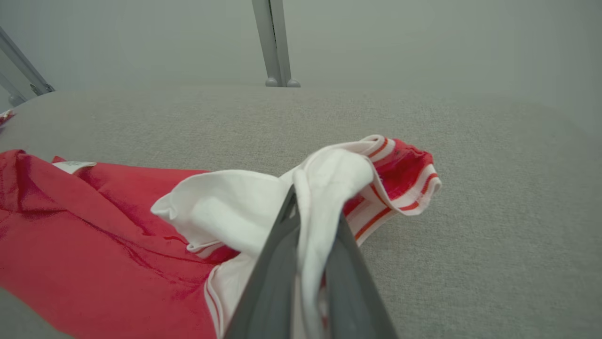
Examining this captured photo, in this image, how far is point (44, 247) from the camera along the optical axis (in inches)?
7.73

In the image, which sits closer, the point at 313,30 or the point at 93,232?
the point at 93,232

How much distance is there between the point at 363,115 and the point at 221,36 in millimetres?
528

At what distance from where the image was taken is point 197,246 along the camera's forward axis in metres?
0.164

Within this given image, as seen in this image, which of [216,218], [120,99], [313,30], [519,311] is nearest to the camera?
[216,218]

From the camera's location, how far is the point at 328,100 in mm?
341

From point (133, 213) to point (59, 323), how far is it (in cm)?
9.3

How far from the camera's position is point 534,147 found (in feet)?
0.829

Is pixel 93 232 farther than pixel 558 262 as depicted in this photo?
Yes

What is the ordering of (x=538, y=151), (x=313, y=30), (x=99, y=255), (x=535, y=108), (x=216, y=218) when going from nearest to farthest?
(x=216, y=218)
(x=99, y=255)
(x=538, y=151)
(x=535, y=108)
(x=313, y=30)

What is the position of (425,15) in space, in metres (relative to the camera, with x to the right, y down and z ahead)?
(0.267, -0.330, 0.489)

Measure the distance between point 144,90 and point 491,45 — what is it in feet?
2.386

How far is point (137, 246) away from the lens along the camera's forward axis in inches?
7.56

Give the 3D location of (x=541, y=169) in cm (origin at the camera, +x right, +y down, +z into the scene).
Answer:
(24.5, 0.1, 23.0)

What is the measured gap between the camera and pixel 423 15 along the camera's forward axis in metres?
0.492

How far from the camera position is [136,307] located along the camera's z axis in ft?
0.537

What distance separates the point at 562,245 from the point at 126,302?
340mm

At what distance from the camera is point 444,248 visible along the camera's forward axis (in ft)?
0.596

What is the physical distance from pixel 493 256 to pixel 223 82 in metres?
0.765

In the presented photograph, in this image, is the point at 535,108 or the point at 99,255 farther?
the point at 535,108

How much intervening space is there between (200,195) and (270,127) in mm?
183

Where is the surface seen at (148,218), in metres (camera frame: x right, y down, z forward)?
(-0.137, 0.045, 0.206)

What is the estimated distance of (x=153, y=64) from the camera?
2.436ft
